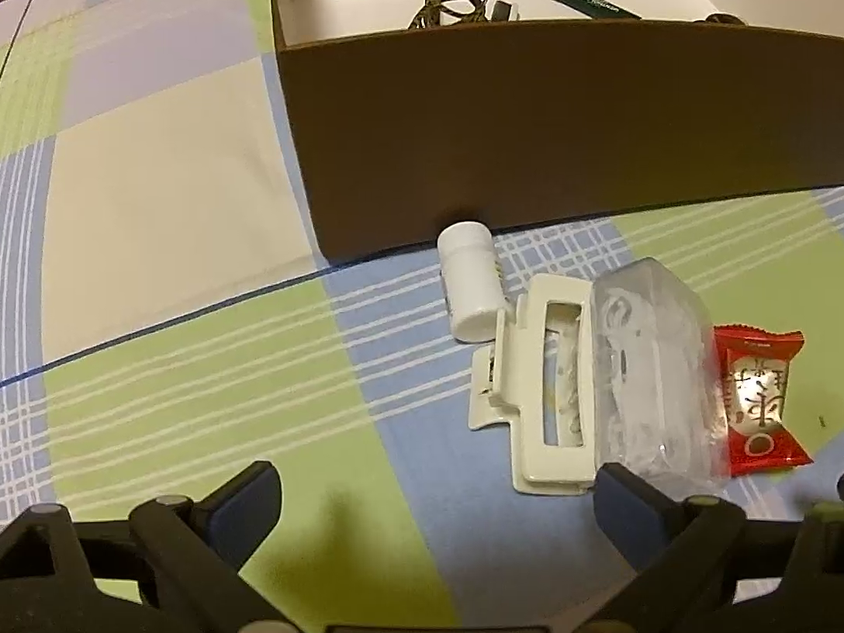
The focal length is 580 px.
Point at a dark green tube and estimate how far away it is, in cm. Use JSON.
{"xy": [598, 4], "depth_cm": 38.3}
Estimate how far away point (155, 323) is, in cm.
26.9
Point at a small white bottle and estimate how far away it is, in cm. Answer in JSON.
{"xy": [470, 283], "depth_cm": 25.8}
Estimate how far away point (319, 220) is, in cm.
25.5
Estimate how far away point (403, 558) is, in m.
0.224
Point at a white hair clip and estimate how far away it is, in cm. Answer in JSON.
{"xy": [544, 396], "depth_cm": 24.4}
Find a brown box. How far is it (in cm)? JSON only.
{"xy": [590, 116], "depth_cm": 23.1}
